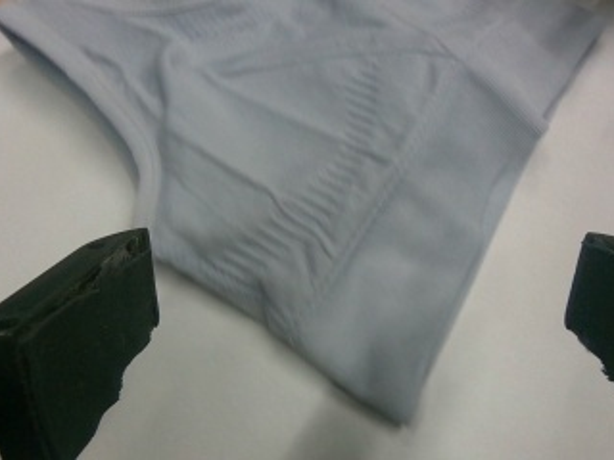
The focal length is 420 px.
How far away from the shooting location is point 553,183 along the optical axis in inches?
8.88

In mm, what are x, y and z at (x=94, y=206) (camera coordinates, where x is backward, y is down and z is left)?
(-214, -12, 107)

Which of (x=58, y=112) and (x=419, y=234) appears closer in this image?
(x=419, y=234)

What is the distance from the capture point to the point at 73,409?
0.211 ft

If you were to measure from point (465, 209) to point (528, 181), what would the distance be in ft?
0.148

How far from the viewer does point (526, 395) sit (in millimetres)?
166

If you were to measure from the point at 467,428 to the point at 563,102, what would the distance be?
0.216m

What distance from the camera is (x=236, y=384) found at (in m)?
0.168

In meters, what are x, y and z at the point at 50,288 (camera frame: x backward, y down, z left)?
(-0.066, 0.009, 0.040)

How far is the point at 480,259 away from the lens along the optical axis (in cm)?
19.9

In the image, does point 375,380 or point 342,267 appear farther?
point 342,267

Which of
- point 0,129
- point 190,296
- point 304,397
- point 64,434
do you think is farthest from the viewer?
point 0,129

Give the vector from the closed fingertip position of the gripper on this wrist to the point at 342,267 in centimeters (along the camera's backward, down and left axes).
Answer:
(-8.0, 1.0, -0.3)

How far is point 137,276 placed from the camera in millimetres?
82

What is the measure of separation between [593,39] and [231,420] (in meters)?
0.351

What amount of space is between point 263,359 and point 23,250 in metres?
0.126

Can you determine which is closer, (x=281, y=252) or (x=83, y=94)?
(x=281, y=252)

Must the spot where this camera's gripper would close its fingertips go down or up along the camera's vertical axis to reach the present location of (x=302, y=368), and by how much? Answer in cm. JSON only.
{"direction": "down", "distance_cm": 5.0}

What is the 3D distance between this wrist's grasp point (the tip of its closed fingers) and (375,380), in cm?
7.9

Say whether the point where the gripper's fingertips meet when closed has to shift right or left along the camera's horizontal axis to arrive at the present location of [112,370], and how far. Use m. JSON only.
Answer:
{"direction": "left", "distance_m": 0.048}

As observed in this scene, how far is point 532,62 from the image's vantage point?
27.4 centimetres

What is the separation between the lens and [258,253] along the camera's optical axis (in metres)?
0.190

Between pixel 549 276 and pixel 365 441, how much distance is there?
0.117m

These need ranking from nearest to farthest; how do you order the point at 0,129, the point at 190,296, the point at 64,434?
the point at 64,434, the point at 190,296, the point at 0,129

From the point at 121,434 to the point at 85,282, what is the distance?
4.63 inches

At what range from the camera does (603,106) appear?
0.260m

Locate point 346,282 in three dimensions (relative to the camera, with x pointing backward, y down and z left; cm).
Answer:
(-19.3, 2.4, -1.8)
